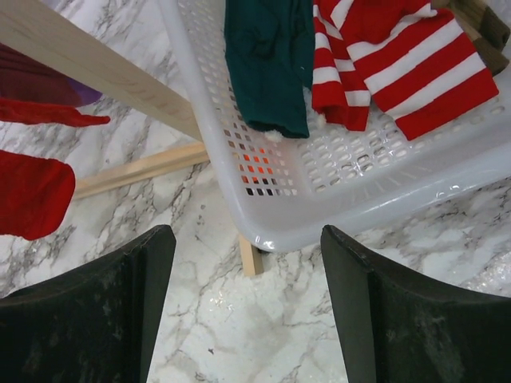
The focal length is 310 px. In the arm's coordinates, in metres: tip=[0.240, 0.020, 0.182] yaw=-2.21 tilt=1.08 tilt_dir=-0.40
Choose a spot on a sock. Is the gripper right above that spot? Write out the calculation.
Sock: at (37, 189)
Going straight down, the gripper lands at: (289, 236)
Gap right in the image: about -0.221 m
Gap up in the image: about 0.046 m
Image right, in the arm's axes = (cos(yaw), sin(yaw)) = (cos(-2.21), sin(-2.21)) = (-0.597, -0.803)
Image up, in the arm's axes = (-sin(yaw), cos(yaw)) = (0.803, -0.597)
Move = gap right * image right + gap up * image up = -0.221 * (-0.597, -0.803) + 0.046 * (0.803, -0.597) = (0.169, 0.150) m
Target = tip + move = (0.240, 0.020) + (0.169, 0.150) = (0.409, 0.170) m
Length of the move = sqrt(0.169^2 + 0.150^2) = 0.226 m
Lined up (within 0.02 m)? 0.226 >= 0.02, so no
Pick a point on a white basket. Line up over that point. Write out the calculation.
White basket: at (354, 181)
Going straight down, the gripper lands at: (289, 236)
Gap right in the image: about 0.032 m
Gap up in the image: about 0.051 m
Image right, in the arm's axes = (cos(yaw), sin(yaw)) = (cos(-2.21), sin(-2.21)) = (-0.597, -0.803)
Image up, in the arm's axes = (-sin(yaw), cos(yaw)) = (0.803, -0.597)
Move = gap right * image right + gap up * image up = 0.032 * (-0.597, -0.803) + 0.051 * (0.803, -0.597) = (0.022, -0.056) m
Target = tip + move = (0.240, 0.020) + (0.022, -0.056) = (0.262, -0.036) m
Length of the move = sqrt(0.022^2 + (-0.056)^2) = 0.060 m
Lined up before moving (within 0.02 m)? 0.060 >= 0.02, so no
